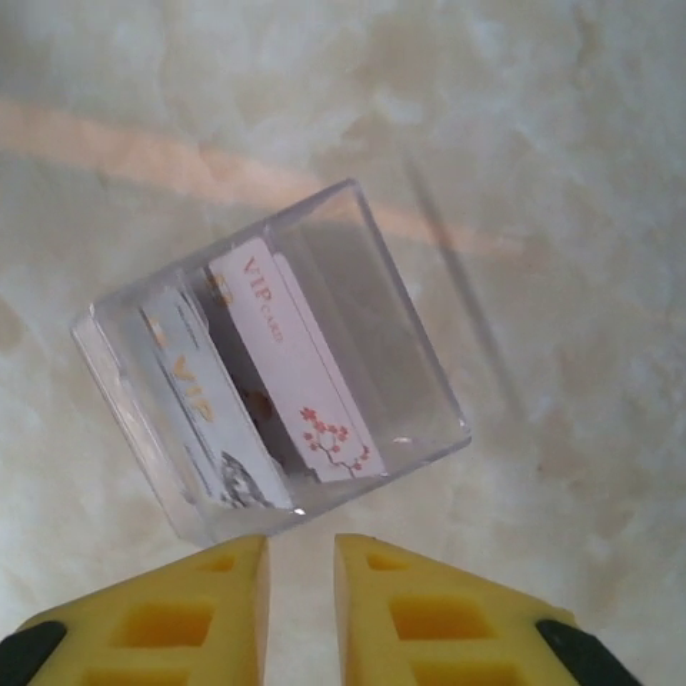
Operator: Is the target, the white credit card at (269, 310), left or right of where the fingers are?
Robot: It's left for the white credit card at (269, 310).
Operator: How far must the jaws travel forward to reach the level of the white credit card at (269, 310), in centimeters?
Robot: The white credit card at (269, 310) is 11.7 cm ahead.
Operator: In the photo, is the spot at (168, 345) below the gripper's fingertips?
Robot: No.
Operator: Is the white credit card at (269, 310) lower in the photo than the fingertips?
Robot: No.
